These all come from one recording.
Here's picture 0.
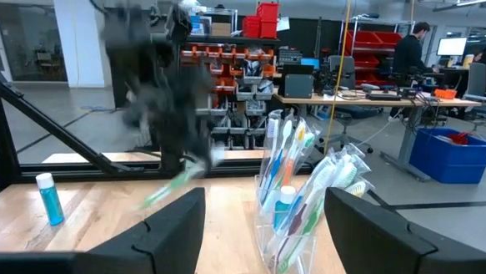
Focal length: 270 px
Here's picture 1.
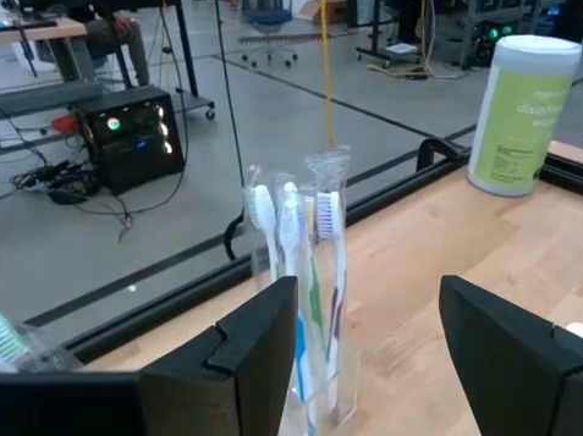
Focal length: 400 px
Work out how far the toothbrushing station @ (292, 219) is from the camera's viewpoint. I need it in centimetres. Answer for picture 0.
34.9
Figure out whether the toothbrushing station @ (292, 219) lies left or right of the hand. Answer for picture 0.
right
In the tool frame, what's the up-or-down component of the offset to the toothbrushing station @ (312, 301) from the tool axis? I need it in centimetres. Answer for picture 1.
down 8.7
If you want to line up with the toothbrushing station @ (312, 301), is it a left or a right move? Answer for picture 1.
left
